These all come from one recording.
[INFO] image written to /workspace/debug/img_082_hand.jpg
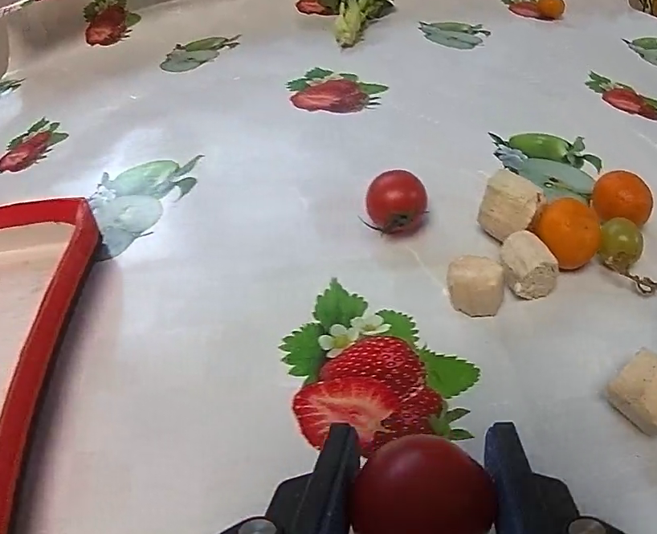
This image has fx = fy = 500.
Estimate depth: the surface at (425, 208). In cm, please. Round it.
24
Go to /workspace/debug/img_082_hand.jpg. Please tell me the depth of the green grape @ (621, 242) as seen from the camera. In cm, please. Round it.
21
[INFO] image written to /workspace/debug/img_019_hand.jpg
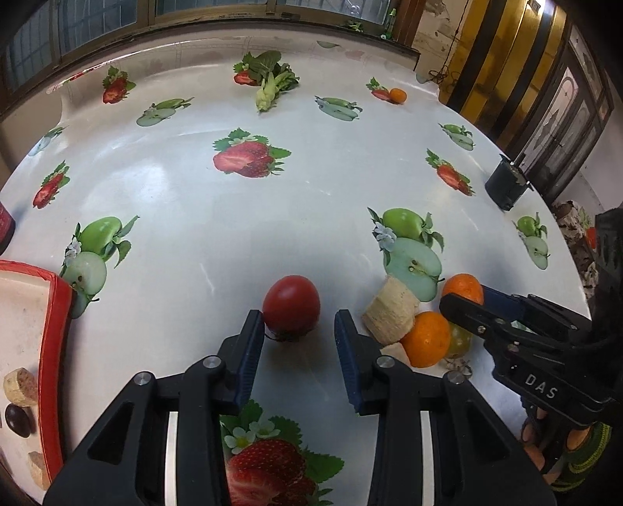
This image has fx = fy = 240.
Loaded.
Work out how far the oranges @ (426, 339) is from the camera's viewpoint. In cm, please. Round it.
12
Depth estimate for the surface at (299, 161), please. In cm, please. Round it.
22
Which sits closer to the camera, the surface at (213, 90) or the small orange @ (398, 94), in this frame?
surface at (213, 90)
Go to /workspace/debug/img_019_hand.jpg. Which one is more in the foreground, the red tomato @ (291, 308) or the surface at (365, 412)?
surface at (365, 412)
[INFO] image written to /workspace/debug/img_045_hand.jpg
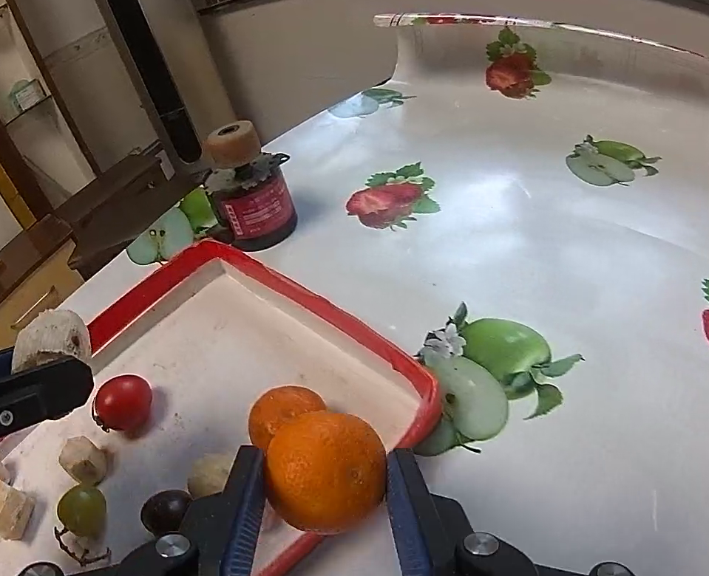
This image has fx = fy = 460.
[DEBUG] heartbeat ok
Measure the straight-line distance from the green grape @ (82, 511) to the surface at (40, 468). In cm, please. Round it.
7
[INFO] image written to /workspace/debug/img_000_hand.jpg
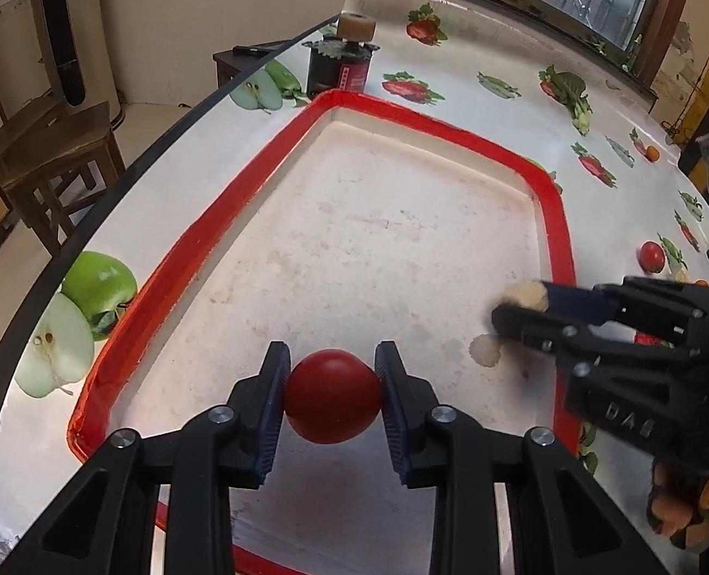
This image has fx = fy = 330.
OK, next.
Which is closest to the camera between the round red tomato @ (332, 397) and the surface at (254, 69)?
round red tomato @ (332, 397)
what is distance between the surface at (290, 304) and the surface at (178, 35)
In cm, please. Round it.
177
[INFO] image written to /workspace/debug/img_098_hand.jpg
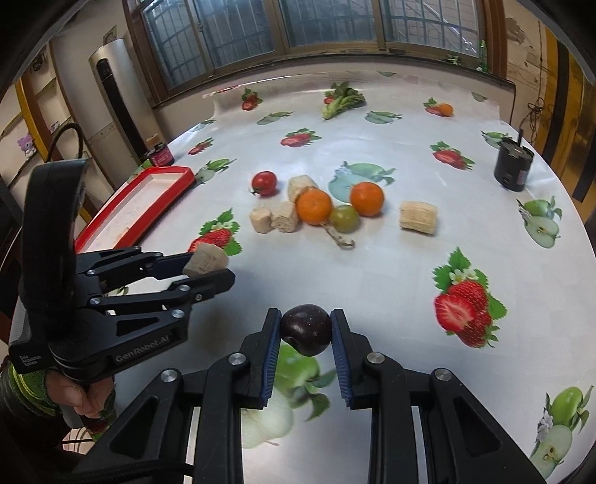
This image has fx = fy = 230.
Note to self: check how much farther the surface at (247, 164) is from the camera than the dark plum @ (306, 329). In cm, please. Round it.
24
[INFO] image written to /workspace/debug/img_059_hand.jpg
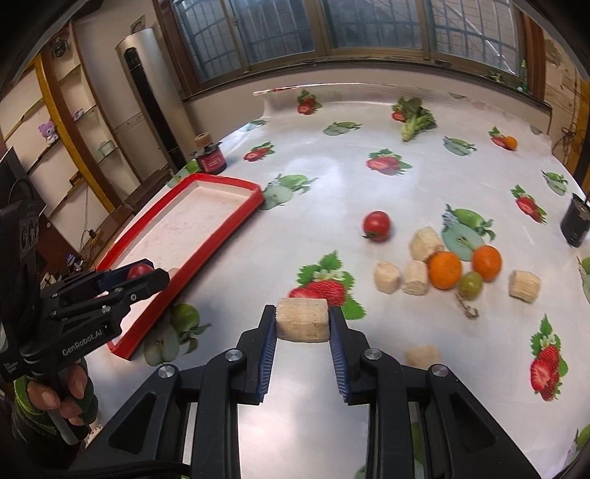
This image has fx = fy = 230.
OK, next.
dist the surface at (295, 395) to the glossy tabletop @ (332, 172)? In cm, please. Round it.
31
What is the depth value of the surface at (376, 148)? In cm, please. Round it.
37
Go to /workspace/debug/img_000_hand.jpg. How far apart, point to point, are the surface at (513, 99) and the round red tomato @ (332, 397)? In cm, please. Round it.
50
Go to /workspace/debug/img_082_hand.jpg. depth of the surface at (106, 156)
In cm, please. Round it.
34
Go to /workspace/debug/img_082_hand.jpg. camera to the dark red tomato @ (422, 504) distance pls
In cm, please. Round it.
9
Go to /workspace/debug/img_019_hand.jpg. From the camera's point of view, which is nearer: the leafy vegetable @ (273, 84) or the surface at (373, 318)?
surface at (373, 318)
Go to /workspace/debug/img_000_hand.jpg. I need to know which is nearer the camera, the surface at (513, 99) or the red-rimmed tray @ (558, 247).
red-rimmed tray @ (558, 247)
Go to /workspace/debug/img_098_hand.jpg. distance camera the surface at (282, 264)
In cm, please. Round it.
21
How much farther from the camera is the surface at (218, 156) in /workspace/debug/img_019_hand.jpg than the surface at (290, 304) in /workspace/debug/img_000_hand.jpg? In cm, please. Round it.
5
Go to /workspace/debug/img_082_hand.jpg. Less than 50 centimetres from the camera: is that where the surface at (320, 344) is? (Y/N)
Y
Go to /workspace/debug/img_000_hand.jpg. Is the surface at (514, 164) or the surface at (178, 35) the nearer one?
surface at (514, 164)
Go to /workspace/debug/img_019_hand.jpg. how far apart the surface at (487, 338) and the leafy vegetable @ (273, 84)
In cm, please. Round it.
36
